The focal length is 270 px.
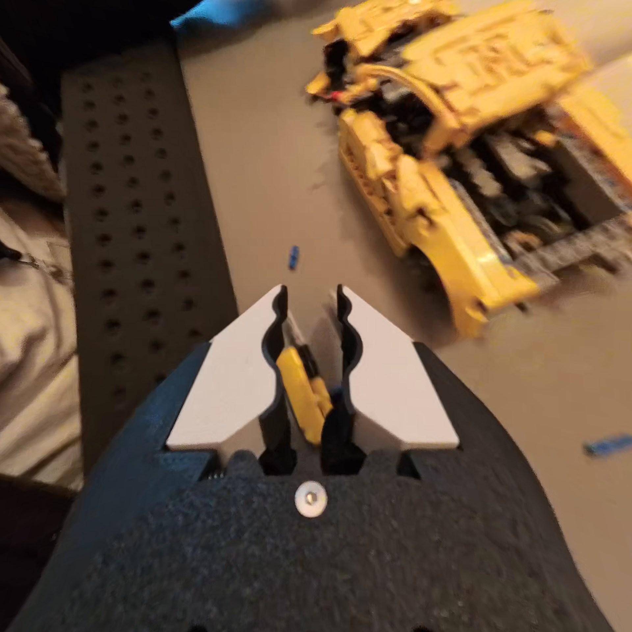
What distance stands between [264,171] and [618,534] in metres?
0.305

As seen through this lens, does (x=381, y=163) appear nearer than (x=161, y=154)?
Yes

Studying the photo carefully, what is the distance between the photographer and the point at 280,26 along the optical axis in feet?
0.811

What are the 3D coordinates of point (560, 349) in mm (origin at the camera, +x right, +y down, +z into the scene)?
(143, 19, 155)

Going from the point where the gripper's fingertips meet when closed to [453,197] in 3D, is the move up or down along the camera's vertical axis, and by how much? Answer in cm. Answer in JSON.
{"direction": "up", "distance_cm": 4.5}

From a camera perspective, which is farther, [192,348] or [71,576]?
[192,348]

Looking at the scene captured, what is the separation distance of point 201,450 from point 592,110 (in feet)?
0.749

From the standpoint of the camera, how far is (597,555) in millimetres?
131

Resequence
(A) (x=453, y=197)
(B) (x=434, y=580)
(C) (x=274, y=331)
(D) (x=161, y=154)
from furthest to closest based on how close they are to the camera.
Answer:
1. (D) (x=161, y=154)
2. (A) (x=453, y=197)
3. (C) (x=274, y=331)
4. (B) (x=434, y=580)

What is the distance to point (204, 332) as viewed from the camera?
0.164m

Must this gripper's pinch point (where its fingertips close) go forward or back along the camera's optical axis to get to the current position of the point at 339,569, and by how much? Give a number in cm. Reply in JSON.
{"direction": "back", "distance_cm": 11.1}

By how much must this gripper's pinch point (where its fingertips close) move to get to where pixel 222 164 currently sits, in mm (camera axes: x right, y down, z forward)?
(-76, -110, 66)

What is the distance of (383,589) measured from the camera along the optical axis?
0.130 feet

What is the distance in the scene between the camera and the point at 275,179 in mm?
209

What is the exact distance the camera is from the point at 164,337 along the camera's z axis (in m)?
0.163

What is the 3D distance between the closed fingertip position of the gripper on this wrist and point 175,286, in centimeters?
9.2

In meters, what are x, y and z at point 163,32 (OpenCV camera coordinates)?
(-0.140, -0.260, 0.243)

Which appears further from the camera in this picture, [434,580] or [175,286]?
[175,286]

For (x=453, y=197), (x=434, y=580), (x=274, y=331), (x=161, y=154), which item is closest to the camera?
(x=434, y=580)

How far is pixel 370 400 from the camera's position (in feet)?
0.240

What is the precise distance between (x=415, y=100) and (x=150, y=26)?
252 mm

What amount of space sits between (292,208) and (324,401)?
140 millimetres

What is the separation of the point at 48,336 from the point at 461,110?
26.9cm

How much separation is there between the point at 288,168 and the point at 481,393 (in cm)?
20.8

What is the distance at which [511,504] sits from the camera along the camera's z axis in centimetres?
5.2

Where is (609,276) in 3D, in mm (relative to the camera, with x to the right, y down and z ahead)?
(178, -24, 160)

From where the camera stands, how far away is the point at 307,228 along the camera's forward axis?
0.195 metres
